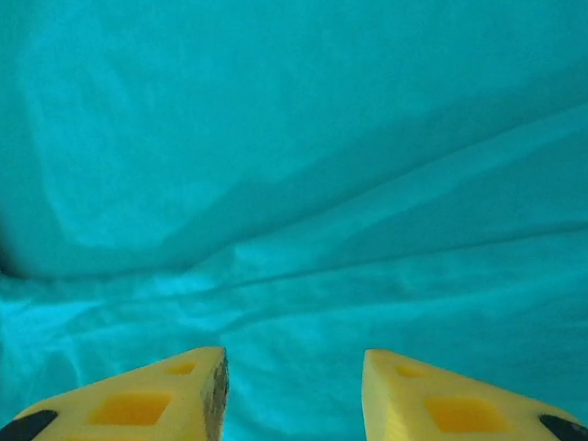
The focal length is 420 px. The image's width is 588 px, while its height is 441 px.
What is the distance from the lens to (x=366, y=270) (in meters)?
0.167

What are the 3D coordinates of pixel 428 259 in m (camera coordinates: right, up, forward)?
(0.050, -0.014, 0.156)

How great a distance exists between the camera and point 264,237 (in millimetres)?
187

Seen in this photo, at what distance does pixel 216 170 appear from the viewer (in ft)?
0.637

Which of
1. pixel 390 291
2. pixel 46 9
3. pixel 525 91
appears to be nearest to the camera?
pixel 525 91

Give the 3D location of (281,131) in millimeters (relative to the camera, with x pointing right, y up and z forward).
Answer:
(-5, 38, 178)

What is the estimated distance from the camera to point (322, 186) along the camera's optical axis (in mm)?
172

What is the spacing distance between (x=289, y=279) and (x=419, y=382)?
11.1cm

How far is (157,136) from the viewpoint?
208mm

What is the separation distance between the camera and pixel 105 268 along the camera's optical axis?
23.3 cm

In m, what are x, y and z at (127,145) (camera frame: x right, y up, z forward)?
(-0.087, 0.039, 0.218)

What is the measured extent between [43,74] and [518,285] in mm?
267

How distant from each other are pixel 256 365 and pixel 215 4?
0.165m

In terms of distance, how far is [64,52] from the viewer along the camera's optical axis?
23.3cm

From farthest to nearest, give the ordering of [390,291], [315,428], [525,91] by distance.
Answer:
[315,428] → [390,291] → [525,91]

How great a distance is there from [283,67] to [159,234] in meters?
0.103

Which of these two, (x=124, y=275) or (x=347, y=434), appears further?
(x=124, y=275)

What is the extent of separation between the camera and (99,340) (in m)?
0.239

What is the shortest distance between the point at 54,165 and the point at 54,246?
49 mm

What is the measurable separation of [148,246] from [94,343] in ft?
0.242

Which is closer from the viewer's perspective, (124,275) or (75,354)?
(124,275)

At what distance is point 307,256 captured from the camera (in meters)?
0.178
